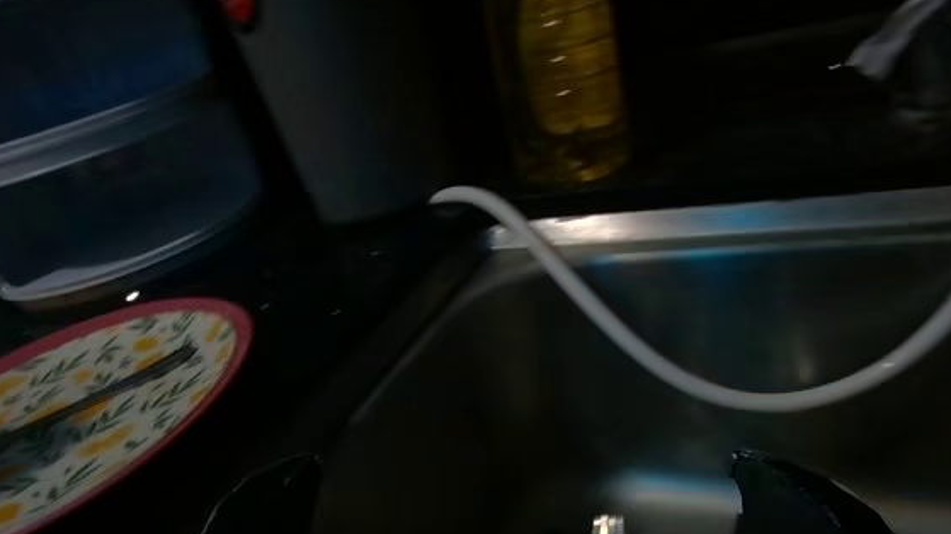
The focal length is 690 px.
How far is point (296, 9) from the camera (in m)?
0.404
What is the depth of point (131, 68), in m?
0.496
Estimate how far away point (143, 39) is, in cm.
49.8
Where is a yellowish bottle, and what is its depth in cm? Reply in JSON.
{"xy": [550, 21], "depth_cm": 40.6}
